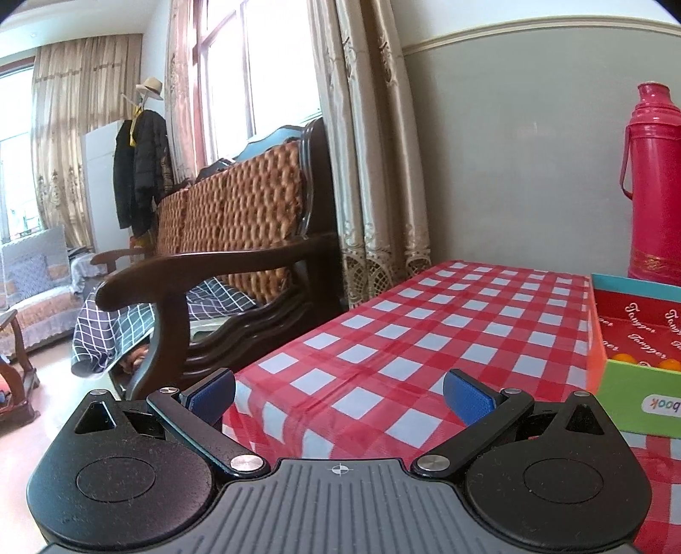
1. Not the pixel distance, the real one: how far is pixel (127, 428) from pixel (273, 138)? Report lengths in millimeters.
1057 mm
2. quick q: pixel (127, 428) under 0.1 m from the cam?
yep
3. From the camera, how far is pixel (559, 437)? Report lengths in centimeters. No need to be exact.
6 cm
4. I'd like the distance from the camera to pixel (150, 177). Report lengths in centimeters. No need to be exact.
167 cm
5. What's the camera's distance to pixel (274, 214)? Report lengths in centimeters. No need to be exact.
86 cm
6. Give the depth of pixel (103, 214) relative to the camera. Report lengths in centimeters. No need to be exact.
217 cm
